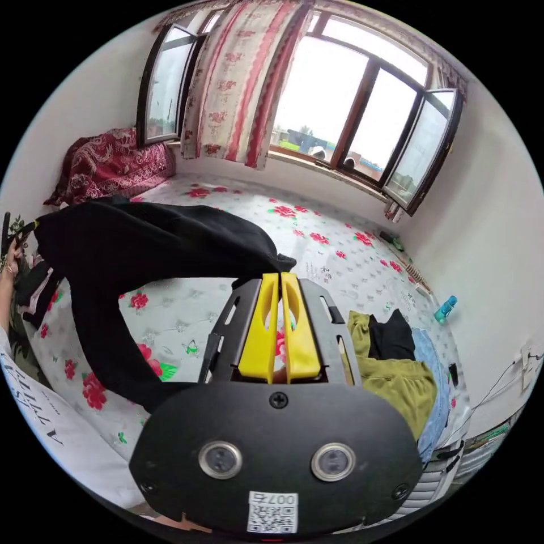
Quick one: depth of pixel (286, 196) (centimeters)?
147.3
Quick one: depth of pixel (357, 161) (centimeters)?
137.6
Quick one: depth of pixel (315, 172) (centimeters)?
130.3
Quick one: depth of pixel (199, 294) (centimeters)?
60.5
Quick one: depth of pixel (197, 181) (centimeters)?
135.0
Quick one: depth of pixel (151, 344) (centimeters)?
42.5
